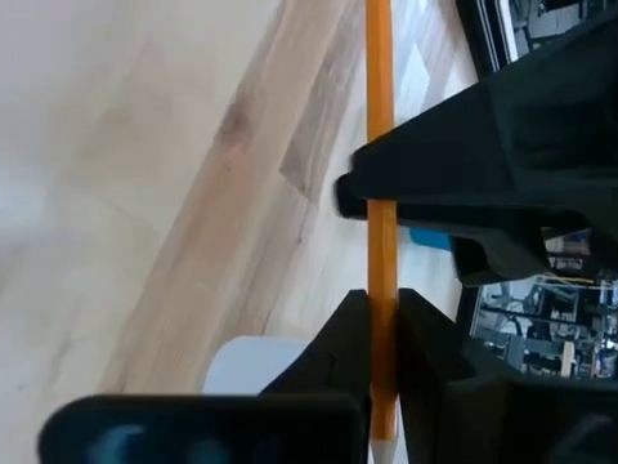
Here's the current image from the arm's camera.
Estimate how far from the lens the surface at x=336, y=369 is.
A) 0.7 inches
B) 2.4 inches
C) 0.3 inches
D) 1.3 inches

B) 2.4 inches

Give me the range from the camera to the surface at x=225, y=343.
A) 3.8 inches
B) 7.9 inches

B) 7.9 inches

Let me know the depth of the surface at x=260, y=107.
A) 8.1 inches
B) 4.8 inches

A) 8.1 inches

